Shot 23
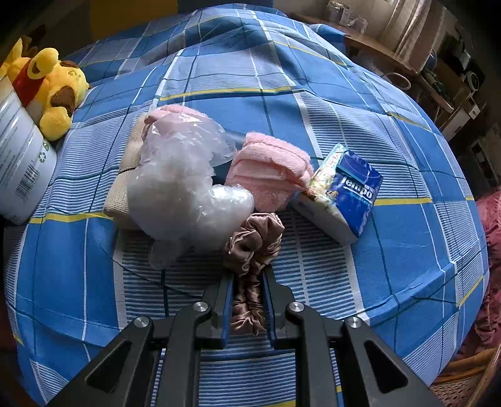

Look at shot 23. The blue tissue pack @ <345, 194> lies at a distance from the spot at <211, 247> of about 9.5 cm.
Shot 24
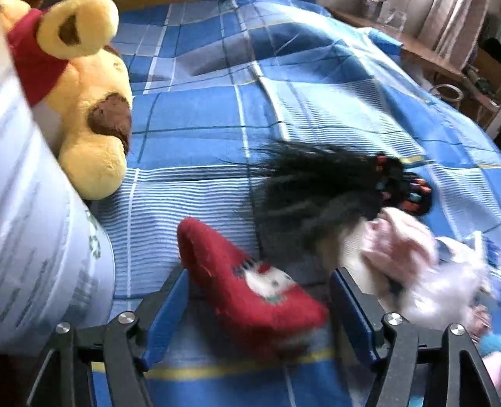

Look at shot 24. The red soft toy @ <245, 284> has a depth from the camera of 11.4 cm.
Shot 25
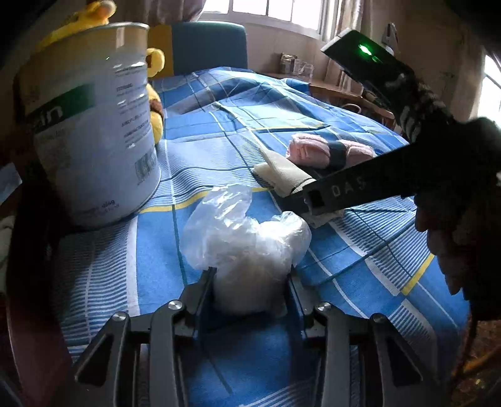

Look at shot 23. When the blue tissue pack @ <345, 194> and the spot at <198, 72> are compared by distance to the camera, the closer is the blue tissue pack @ <345, 194>.
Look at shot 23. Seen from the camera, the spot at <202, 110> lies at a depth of 18.1 cm.
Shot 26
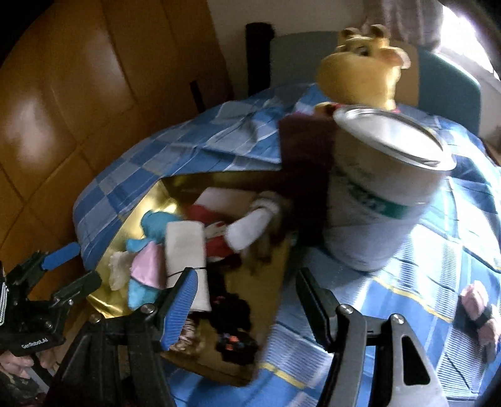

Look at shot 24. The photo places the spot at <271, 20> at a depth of 34.0 cm.
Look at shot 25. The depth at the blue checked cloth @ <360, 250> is 14.4 cm.
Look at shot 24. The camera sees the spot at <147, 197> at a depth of 17.0 cm.
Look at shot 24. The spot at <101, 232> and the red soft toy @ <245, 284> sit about 10.2 cm from each other.
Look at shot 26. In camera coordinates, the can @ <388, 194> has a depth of 12.1 cm.
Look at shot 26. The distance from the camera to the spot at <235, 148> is 46.6 cm.
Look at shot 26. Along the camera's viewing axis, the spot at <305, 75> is 69.6 cm out.
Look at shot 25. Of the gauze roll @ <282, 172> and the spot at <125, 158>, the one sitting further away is the gauze roll @ <282, 172>.
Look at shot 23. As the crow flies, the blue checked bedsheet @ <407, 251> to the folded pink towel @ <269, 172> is 15.4 cm.
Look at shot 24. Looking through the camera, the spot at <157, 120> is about 22.1 cm away.
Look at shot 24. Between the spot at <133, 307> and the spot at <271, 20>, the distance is 46.7 cm.
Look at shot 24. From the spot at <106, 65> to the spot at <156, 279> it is 16.1 cm.
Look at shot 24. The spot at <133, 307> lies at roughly 12.5 cm from the camera.
